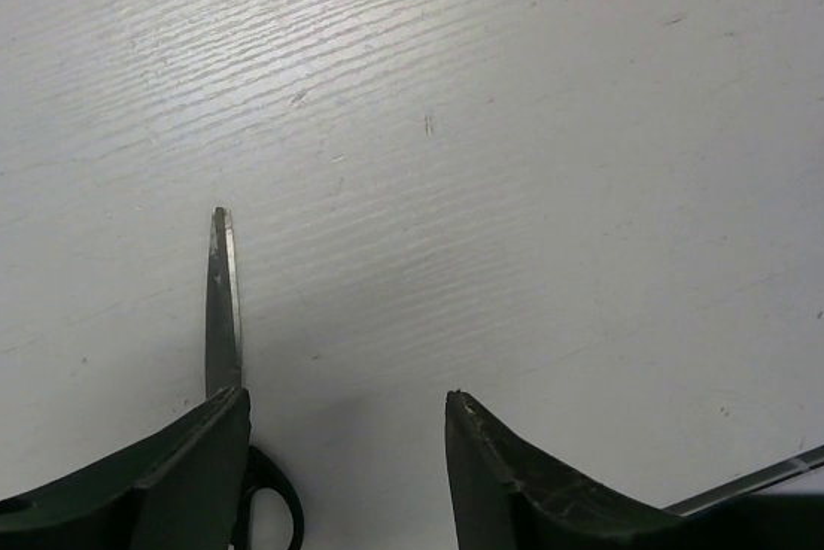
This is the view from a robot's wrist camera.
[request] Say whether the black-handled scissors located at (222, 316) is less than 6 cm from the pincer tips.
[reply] no
